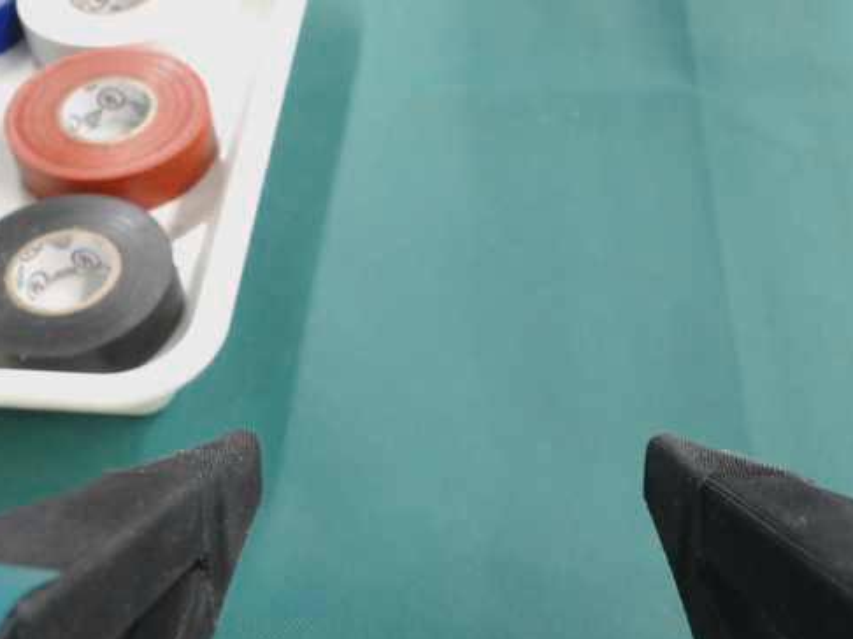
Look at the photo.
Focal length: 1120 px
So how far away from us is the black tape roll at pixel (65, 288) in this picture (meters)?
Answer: It's roughly 0.384 meters from the lens.
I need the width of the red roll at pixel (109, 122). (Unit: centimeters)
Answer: Maybe 7.5 centimeters.
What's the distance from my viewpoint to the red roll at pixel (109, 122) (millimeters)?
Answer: About 433 millimeters from the camera.
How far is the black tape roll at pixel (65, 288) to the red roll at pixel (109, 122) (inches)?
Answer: ~3.4 inches
